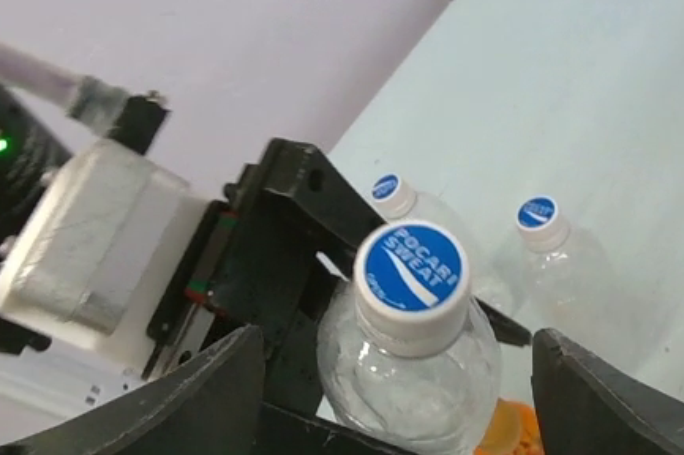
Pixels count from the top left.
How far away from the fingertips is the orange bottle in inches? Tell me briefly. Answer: Approximately 12.8 inches.
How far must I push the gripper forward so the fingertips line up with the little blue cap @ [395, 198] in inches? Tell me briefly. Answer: 10.5 inches from the fingertips.
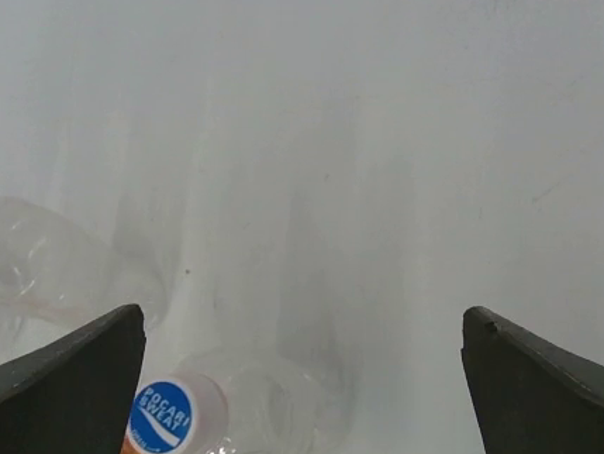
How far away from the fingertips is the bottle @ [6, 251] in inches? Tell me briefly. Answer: Approximately 7.9 inches.
